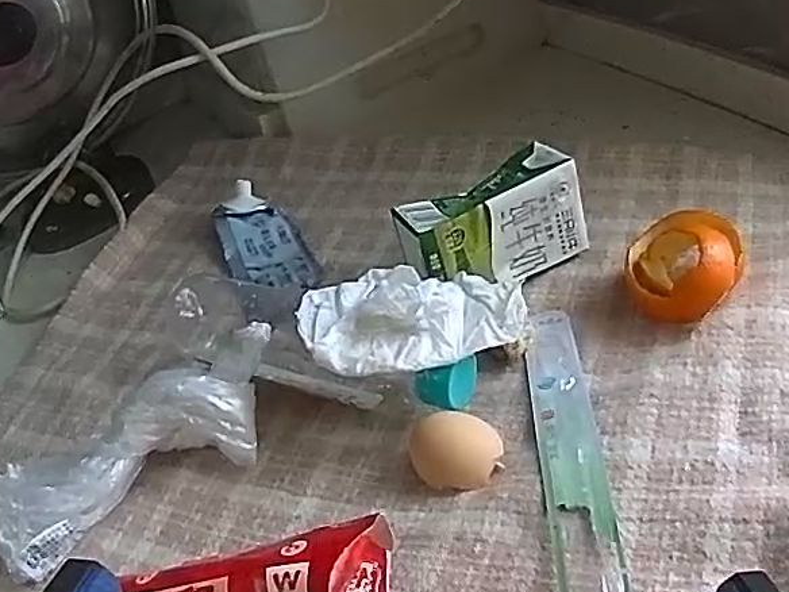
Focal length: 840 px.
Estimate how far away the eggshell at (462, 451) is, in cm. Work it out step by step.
Real span ≈ 4.6 cm
Opposite edges: (407, 451), (504, 451)
Apparent span = 504 − 407 = 97 px
Depth = focal length × real span / apparent span = 840 × 4.6 / 97 = 39.8 cm
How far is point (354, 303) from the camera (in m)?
0.414
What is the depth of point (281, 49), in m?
0.638
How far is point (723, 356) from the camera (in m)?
0.406
